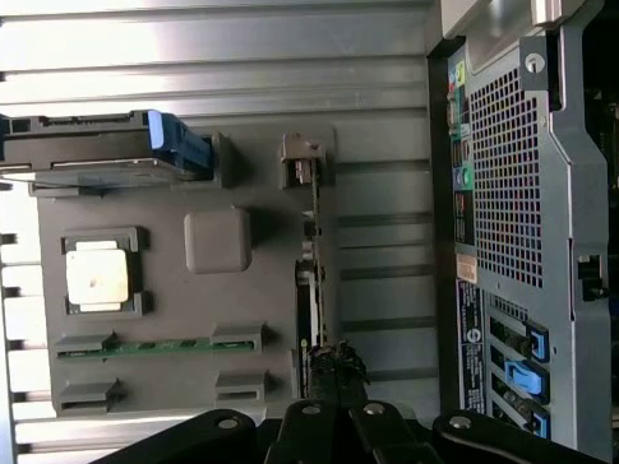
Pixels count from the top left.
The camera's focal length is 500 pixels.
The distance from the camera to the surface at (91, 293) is 35 centimetres.
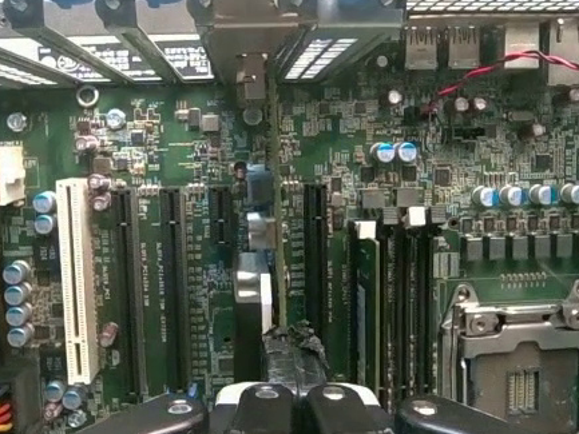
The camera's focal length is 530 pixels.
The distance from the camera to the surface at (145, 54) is 15 centimetres.
